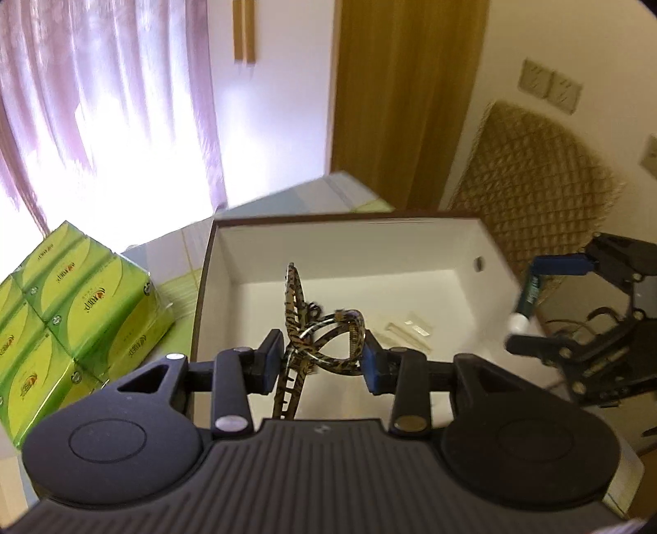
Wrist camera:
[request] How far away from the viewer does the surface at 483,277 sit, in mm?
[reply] 368 mm
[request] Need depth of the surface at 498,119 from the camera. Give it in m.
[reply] 0.641 m
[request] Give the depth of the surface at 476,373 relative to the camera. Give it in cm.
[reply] 8.2 cm
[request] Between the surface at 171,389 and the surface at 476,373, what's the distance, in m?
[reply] 0.090 m
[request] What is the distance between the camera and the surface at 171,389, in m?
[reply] 0.071 m
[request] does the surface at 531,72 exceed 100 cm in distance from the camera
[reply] nope
